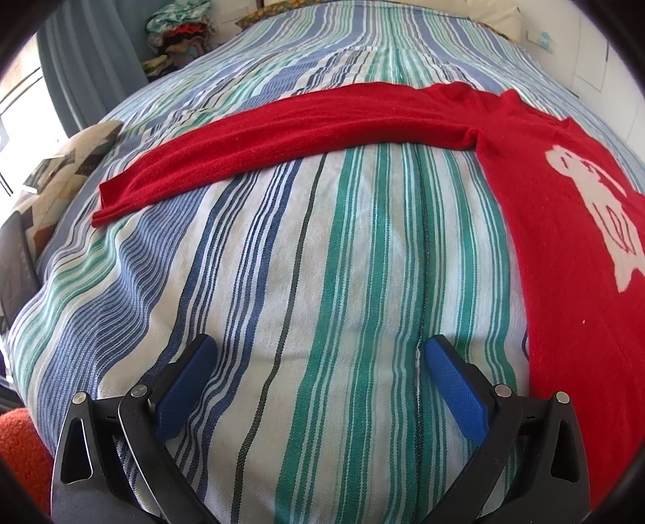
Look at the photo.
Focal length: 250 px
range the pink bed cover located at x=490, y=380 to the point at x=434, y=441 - not in this picture
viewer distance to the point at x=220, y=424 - 7.5 cm
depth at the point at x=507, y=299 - 8.9 cm
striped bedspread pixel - x=322, y=282
